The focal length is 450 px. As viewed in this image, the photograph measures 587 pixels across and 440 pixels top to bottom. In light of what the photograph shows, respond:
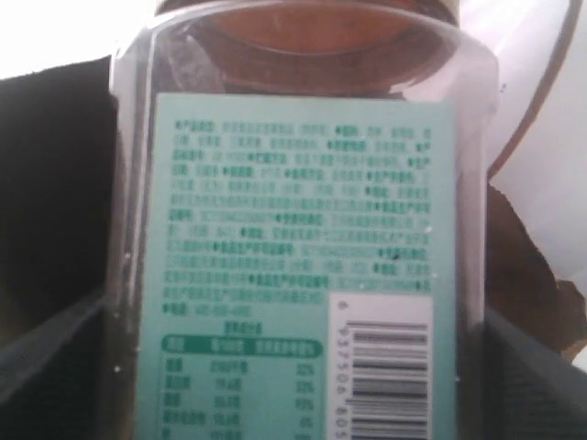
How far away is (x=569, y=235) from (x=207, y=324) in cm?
59.7

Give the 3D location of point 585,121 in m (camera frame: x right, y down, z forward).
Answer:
(0.303, -0.081, 0.471)

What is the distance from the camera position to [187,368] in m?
0.065

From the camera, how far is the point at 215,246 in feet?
0.220

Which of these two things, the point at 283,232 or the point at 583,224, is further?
the point at 583,224

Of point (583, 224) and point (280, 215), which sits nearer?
point (280, 215)

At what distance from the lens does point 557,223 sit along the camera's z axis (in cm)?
55.6

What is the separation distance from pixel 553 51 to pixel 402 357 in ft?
1.625

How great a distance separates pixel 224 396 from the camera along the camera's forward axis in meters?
0.063

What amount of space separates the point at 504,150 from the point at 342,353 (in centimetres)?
56.7

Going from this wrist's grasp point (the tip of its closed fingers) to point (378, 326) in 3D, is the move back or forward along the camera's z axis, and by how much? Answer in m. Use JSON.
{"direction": "back", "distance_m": 0.054}

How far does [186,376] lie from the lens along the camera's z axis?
64 millimetres

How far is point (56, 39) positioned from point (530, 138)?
0.563 m

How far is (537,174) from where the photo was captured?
548 mm

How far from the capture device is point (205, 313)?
65 millimetres

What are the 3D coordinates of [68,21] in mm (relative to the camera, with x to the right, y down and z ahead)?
(-270, -216, 550)

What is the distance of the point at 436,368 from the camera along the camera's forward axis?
2.51 inches

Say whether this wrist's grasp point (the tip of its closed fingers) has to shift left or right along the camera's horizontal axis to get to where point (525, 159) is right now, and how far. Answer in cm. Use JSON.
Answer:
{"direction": "right", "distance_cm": 28.2}

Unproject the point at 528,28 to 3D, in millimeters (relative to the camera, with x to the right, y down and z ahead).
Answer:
(244, -177, 471)

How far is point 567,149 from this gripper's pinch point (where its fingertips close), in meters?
0.497

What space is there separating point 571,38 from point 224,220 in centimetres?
49.3

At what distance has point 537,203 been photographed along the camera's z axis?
0.566 meters

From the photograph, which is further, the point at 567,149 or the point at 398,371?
the point at 567,149

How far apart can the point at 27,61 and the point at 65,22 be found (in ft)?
0.254

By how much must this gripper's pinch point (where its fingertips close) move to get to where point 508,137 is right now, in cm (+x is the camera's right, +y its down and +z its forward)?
(26.0, -10.7, 42.8)
